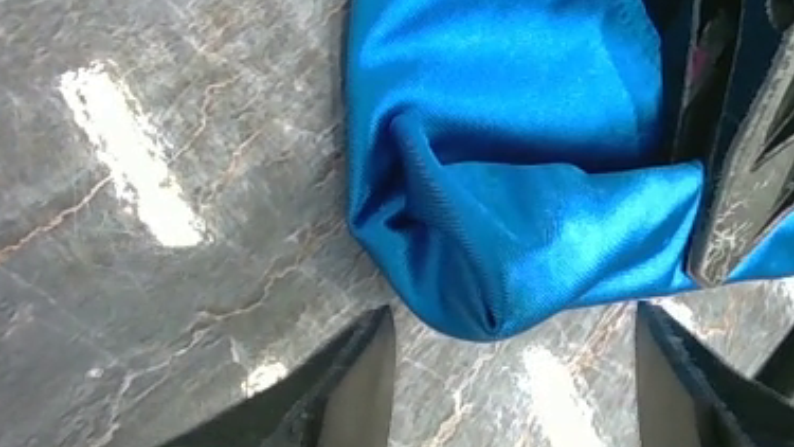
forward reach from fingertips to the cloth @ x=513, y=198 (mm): 34
